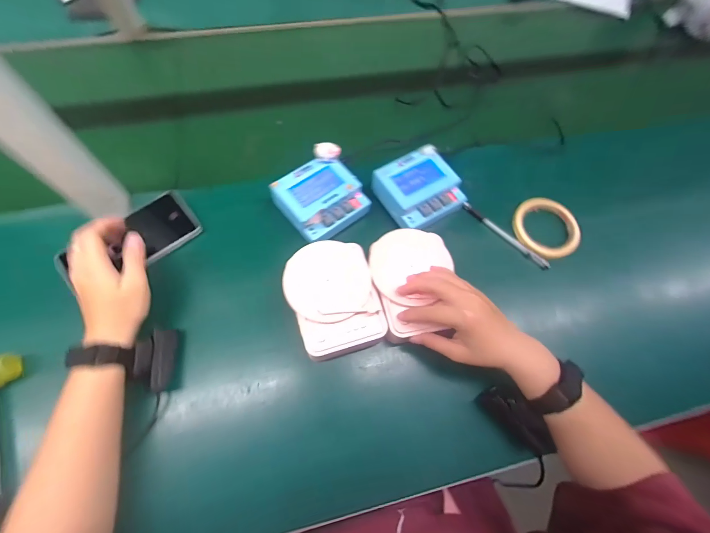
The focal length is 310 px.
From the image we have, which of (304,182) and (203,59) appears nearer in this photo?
(304,182)

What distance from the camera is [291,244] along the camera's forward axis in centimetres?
51.4

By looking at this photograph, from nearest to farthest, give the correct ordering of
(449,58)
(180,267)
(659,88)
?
(180,267), (449,58), (659,88)

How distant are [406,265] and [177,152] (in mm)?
482

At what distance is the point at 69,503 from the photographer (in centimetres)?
26.9

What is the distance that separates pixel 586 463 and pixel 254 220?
52.9 centimetres

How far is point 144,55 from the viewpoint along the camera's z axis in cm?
70.8

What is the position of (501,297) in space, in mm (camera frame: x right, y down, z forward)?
(208, 43, 442)

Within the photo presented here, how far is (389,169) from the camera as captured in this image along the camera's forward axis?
1.460 feet

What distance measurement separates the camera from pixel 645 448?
316mm

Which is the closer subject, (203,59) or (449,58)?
(449,58)

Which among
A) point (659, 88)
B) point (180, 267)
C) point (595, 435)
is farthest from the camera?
point (659, 88)

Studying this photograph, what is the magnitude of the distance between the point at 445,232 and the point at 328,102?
1.063 feet

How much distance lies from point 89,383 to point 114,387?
2.4 cm

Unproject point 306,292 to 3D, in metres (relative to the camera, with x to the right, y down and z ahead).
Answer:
(-0.057, 0.030, 0.364)

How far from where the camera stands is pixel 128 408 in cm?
33.3

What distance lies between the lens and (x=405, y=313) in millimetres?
360

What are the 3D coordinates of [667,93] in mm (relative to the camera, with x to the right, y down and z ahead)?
(711, -394, 712)

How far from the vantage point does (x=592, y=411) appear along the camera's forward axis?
33.3 centimetres

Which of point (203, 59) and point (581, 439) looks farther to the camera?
point (203, 59)

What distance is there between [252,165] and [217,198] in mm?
166

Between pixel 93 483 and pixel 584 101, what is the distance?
1399 mm

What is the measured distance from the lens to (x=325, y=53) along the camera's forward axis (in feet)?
2.468
